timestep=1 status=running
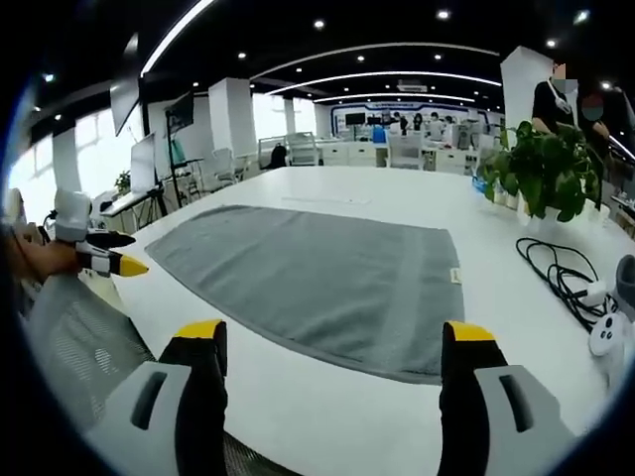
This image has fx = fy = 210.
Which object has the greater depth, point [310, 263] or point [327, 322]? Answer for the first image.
It's point [310, 263].
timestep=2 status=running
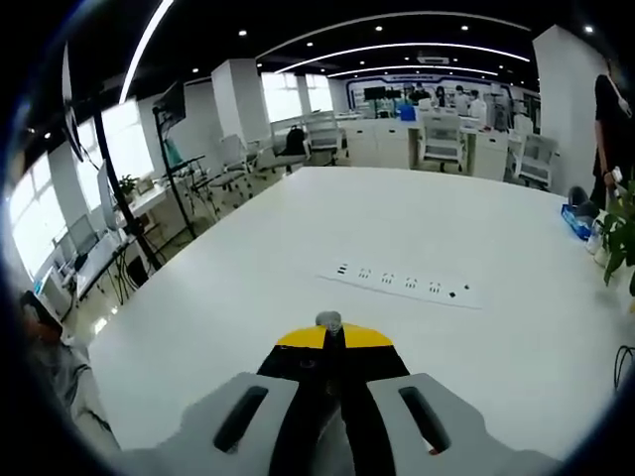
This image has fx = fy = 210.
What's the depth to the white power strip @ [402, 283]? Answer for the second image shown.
33.7 cm or so.
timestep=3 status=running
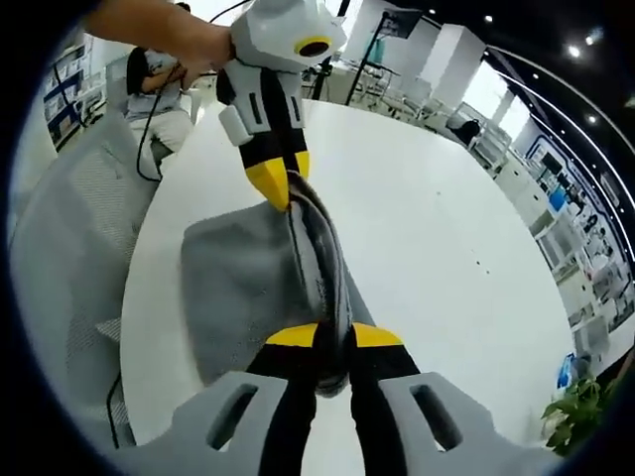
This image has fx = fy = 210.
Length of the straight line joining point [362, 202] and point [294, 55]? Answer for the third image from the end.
Estimated: 450.2 cm.
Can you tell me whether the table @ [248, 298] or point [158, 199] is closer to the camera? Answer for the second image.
The table @ [248, 298] sits closer.
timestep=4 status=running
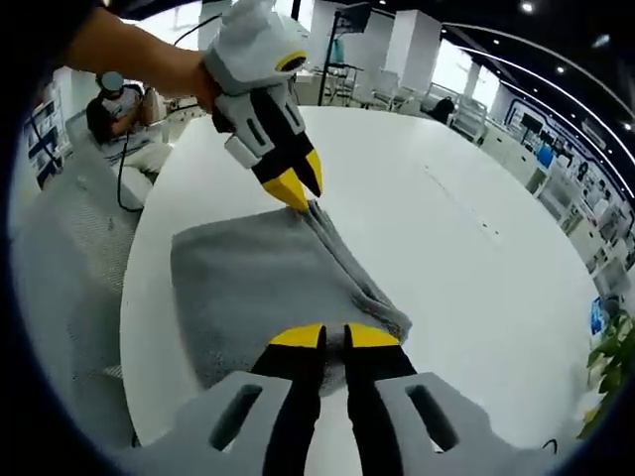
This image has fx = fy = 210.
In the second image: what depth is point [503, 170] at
Roughly 171.1 cm.
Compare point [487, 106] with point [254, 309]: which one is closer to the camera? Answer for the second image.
Point [254, 309], I think.
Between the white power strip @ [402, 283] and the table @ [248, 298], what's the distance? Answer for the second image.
roughly 27.9 cm
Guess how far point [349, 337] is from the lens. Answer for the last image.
Estimated at 9.6 cm.
